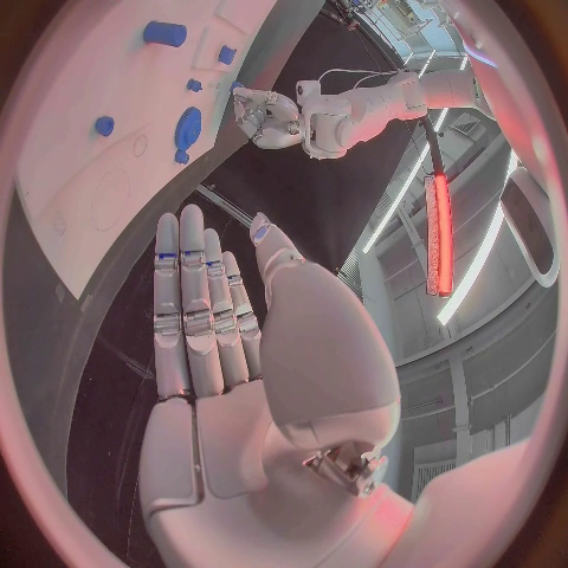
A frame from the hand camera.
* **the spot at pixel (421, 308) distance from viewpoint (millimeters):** 2017
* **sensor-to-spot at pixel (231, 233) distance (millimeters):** 1017
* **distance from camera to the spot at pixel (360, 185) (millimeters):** 1111
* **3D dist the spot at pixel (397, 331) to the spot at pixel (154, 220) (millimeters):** 3201
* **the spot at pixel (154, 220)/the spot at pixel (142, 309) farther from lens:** spot at pixel (142, 309)
